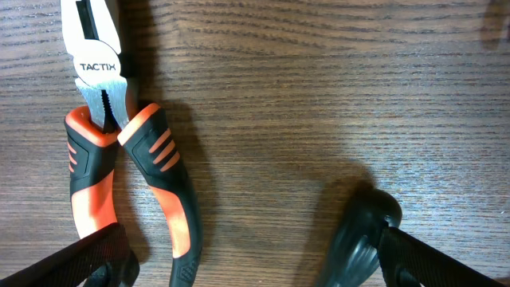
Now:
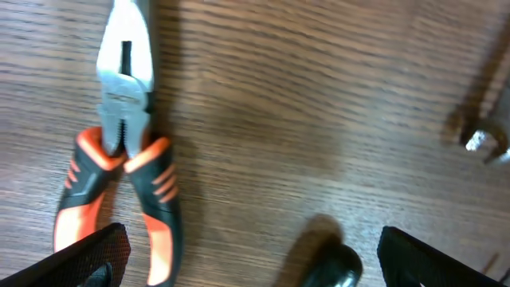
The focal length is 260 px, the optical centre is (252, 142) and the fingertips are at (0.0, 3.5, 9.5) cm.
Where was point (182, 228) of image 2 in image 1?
[195, 197]
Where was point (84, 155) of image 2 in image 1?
[77, 135]
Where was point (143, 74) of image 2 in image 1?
[109, 34]
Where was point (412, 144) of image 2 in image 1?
[443, 54]
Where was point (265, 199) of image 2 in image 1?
[278, 153]
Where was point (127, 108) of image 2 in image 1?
[104, 76]
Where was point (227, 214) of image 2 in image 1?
[240, 176]
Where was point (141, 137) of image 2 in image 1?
[126, 105]
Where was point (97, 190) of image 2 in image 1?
[100, 169]
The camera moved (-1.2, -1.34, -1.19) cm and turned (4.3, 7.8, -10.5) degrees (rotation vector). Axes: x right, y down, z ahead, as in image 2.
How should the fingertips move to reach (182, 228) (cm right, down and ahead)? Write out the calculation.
Match in image 1: (195, 197)
Lens distortion: small
With the camera's turn undone = (195, 197) rotated by (-4.3, -7.8, 10.5) degrees = (144, 205)
Disparity in x = 144 - 182 = -38 px
Pixels from centre = 144 - 252 = -108 px
Depth = (focal length * move right - pixels from centre * move ahead) / disparity = (260 * (-1.2) - (-108) * (-1.19)) / (-38) = (-312 - 128.52) / (-38) = -440.52 / (-38) = 11.6 cm
Right of the camera = (x - centre x) * depth / focal length = (182 - 252) * 11.6 / 260 = -3.1 cm
Down from the camera = (y - centre y) * depth / focal length = (228 - 142) * 11.6 / 260 = 3.8 cm
Offset = (right, down, depth) - fingertips = (-3.1, 3.8, 11.6) - (0.0, 3.5, 9.5) = (-3.1, 0.3, 2.1) cm
Would closing now pinch that exact spot? no
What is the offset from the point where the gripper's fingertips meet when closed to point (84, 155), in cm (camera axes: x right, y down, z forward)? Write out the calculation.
Match in image 1: (77, 135)
Lens distortion: small
With the camera's turn undone = (77, 135) rotated by (-4.3, -7.8, 10.5) degrees = (24, 116)
Disparity in x = 24 - 84 = -60 px
Pixels from centre = 24 - 252 = -228 px
Depth = (focal length * move right - pixels from centre * move ahead) / disparity = (260 * (-1.2) - (-228) * (-1.19)) / (-60) = (-312 - 271.32) / (-60) = -583.32 / (-60) = 9.7 cm
Right of the camera = (x - centre x) * depth / focal length = (84 - 252) * 9.7 / 260 = -6.3 cm
Down from the camera = (y - centre y) * depth / focal length = (155 - 142) * 9.7 / 260 = 0.5 cm
Offset = (right, down, depth) - fingertips = (-6.3, 0.5, 9.7) - (0.0, 3.5, 9.5) = (-6.3, -3.0, 0.2) cm
Would closing now pinch that exact spot? no
